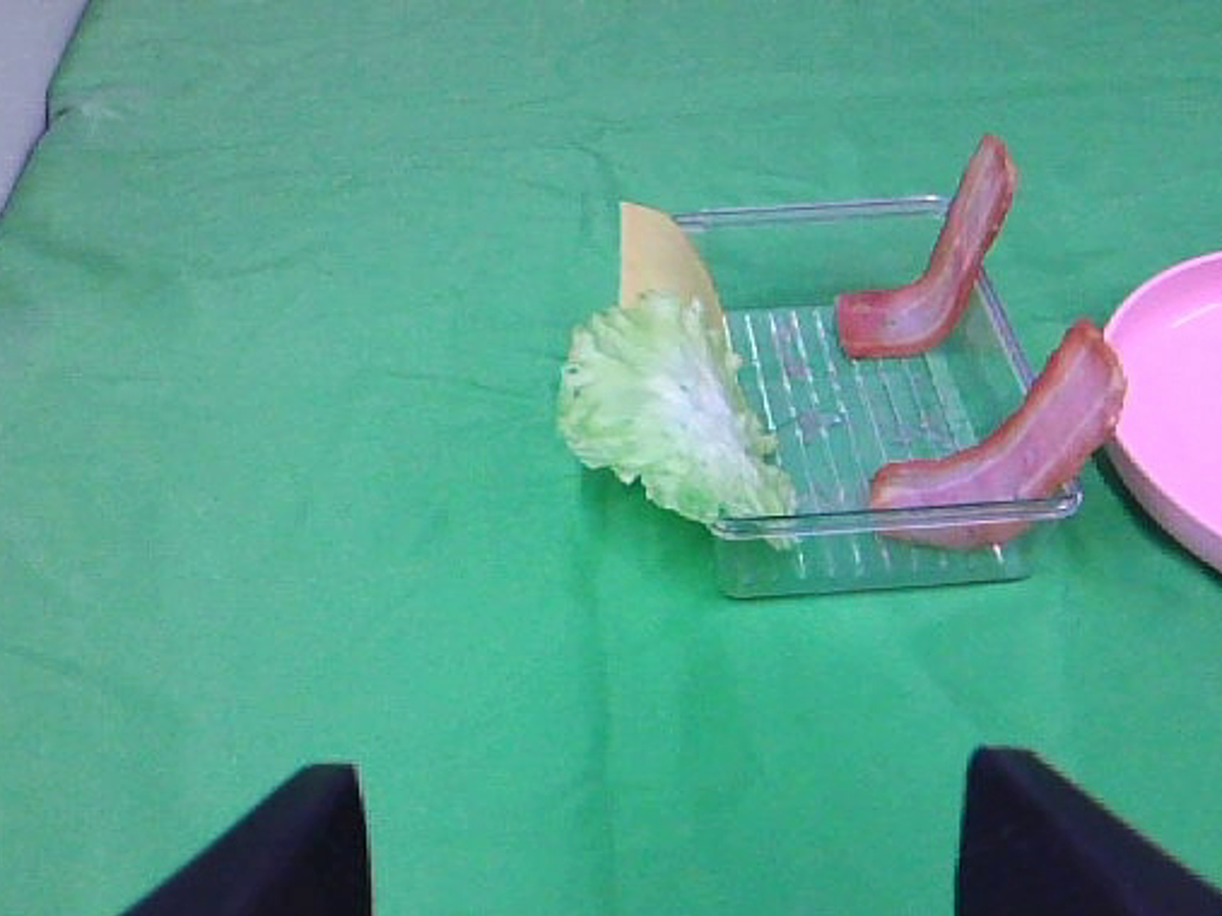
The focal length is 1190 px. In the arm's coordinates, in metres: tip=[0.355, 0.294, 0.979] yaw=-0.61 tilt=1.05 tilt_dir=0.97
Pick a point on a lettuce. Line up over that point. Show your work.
Lettuce: at (651, 403)
Going straight down, the gripper lands: below the picture
Error right in the picture ≈ 0.002 m
Error up in the picture ≈ 0.260 m
Picture right, in the arm's axes = (cos(yaw), sin(yaw)) = (cos(-0.61), sin(-0.61)) = (0.820, -0.573)
Picture up, in the arm's axes = (-sin(yaw), cos(yaw)) = (0.573, 0.820)
Move = error right × picture right + error up × picture up = 0.002 × (0.820, -0.573) + 0.260 × (0.573, 0.820) = (0.151, 0.212) m
Goal = tip + move = (0.355, 0.294) + (0.151, 0.212) = (0.506, 0.506) m
Distance to move = √(0.151² + 0.212²) = 0.260 m
Lined up before moving (within 0.02 m)? 0.260 ≥ 0.02, so no
